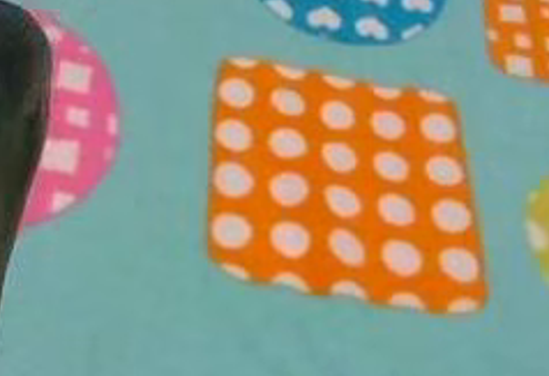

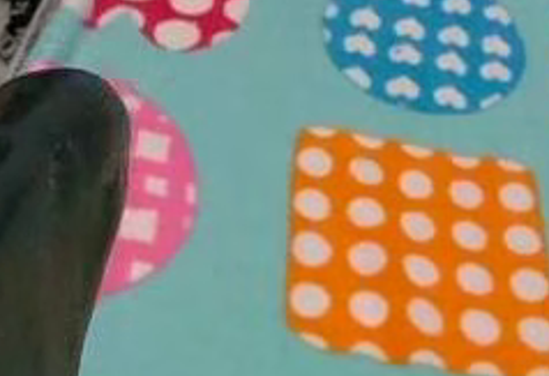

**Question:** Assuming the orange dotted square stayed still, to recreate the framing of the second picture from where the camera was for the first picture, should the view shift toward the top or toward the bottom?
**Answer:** toward the top

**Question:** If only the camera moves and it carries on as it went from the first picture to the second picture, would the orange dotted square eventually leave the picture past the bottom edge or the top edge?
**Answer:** the bottom edge

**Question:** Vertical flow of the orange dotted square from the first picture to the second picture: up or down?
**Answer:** down

